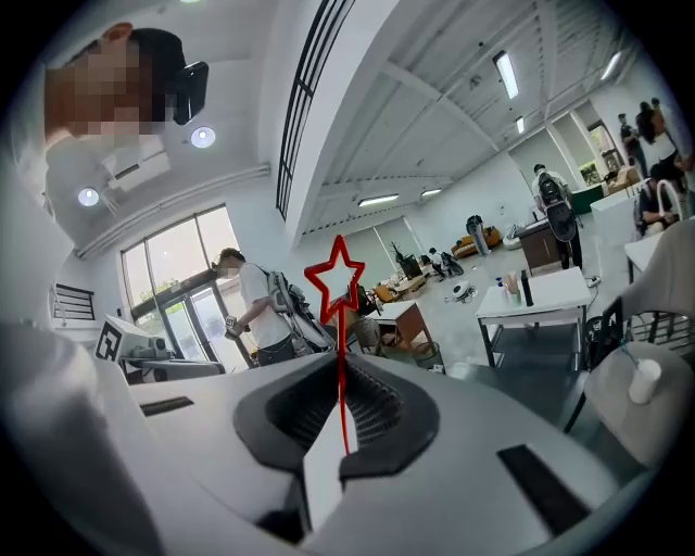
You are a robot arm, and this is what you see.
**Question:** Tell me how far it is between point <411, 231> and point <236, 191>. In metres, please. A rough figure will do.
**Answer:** 6.3

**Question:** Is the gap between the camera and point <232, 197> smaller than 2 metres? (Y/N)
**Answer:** N

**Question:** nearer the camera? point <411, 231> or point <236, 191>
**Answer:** point <236, 191>

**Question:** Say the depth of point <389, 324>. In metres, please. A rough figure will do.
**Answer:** 1.8

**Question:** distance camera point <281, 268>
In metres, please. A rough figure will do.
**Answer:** 4.1

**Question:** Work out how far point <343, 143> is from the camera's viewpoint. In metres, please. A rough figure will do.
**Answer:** 1.8

